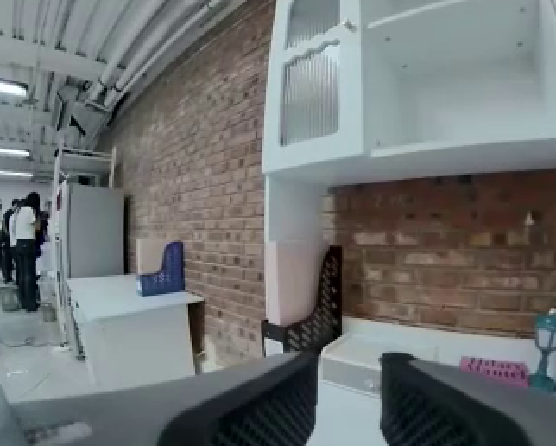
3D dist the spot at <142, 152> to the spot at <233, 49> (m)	1.38
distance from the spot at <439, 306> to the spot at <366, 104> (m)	0.60
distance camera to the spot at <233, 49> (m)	1.43
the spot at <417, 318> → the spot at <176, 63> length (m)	2.48
